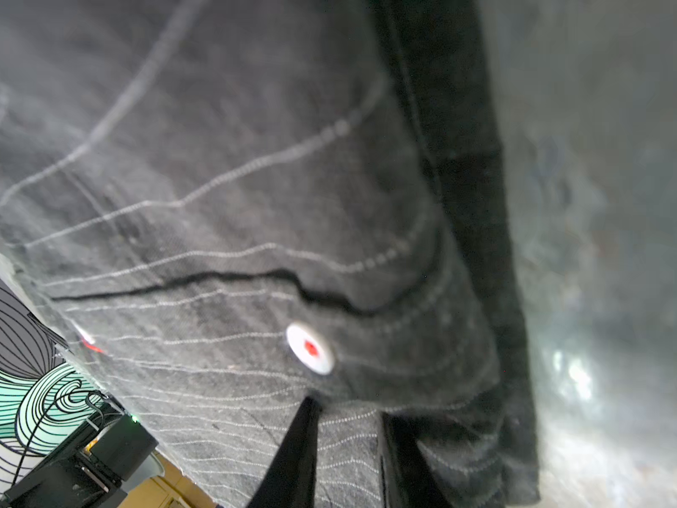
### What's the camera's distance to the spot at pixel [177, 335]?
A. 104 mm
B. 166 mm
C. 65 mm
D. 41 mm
A

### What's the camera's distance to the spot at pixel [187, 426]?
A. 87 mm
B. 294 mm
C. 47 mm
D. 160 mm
D

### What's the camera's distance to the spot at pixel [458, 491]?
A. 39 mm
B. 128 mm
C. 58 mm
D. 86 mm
D

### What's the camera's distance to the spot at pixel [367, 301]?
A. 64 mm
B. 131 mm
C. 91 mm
A

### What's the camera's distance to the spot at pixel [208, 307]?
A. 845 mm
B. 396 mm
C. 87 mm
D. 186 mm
C

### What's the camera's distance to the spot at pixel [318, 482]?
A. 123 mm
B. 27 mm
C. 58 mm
A

